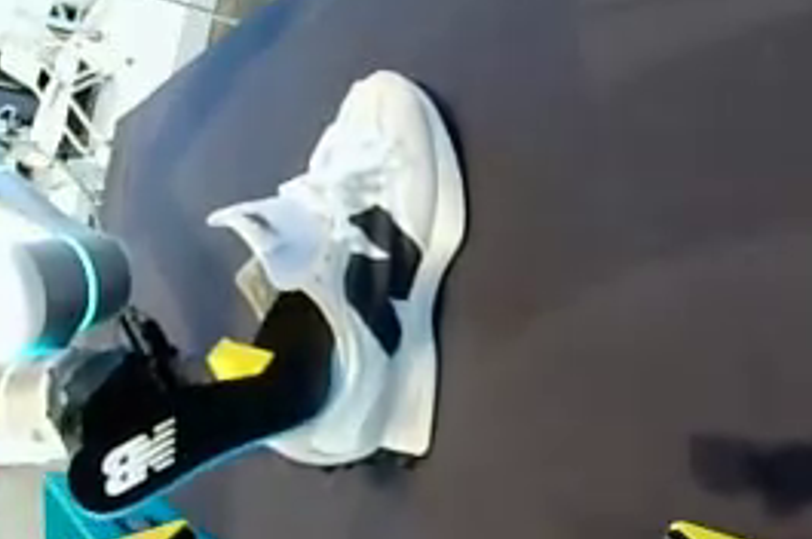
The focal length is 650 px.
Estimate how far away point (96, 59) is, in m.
3.897
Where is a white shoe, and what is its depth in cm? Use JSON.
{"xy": [360, 231], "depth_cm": 42.6}
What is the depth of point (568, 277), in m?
0.387
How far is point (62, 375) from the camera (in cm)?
45.7
